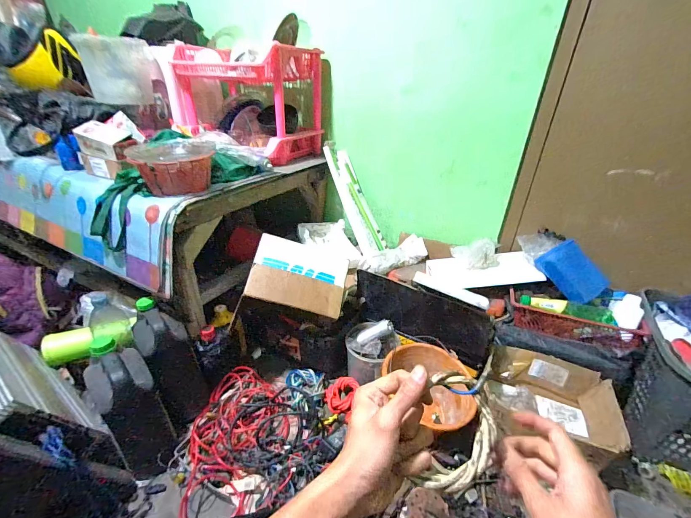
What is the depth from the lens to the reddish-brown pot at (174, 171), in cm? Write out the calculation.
Opposite edges: (125, 159), (215, 150)
True size parallel to the image plane ≈ 23.7 cm
Apparent size = √((215 - 125)² + (159 - 150)²) = 90 px
Focal length ≈ 320 px
Distance from the camera = focal length · true size / apparent size = 320 · 23.7 / 90 = 84.3 cm
